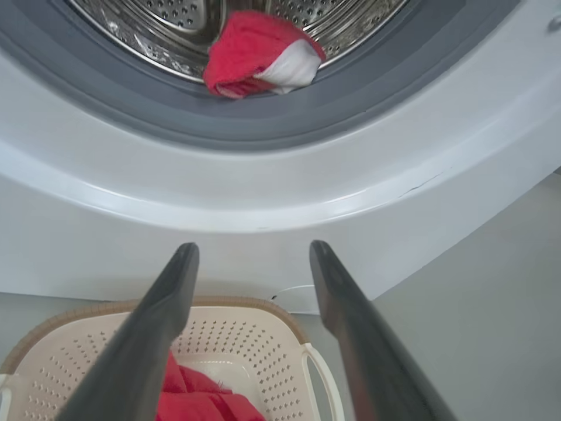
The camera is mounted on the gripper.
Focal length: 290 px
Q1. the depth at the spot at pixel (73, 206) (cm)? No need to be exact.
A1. About 21cm.

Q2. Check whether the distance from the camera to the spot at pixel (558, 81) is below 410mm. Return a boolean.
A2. true

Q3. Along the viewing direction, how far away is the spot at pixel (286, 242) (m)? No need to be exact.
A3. Estimated at 0.28m.

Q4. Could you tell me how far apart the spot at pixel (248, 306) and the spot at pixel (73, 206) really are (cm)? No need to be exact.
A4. I'd say 19cm.

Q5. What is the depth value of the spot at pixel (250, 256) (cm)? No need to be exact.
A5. Somewhere near 29cm.

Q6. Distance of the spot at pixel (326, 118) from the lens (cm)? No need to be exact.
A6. The depth is 19cm.

